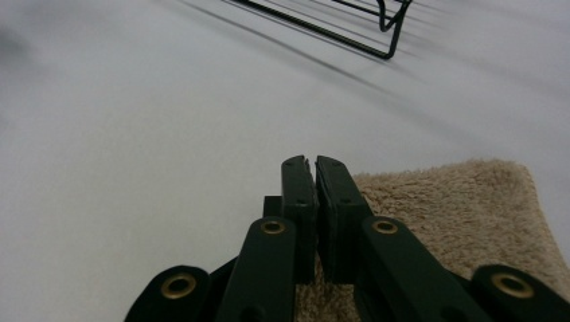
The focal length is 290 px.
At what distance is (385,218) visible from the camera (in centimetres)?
7.3

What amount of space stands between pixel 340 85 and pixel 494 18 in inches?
5.07

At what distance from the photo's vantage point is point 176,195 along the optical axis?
17.4 cm

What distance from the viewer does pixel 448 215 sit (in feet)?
0.39

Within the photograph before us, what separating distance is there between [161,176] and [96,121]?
0.255ft

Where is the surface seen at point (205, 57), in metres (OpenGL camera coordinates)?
(-0.063, 0.082, -0.231)

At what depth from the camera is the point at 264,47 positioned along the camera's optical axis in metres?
0.23

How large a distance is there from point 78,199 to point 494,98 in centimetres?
26.7

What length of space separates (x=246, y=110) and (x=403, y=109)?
0.336 feet

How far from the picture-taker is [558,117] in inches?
6.66

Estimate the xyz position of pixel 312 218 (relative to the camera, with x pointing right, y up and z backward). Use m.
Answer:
(0.007, -0.015, -0.078)

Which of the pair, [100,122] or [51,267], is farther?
[100,122]

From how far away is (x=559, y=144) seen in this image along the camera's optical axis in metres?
0.16

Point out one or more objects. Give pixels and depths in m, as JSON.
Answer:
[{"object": "beige towel", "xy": [456, 215], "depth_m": 0.116}]

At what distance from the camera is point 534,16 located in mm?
209

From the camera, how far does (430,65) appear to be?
0.655ft

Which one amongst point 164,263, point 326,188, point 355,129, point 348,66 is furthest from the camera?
point 348,66

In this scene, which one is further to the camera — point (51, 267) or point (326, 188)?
point (51, 267)
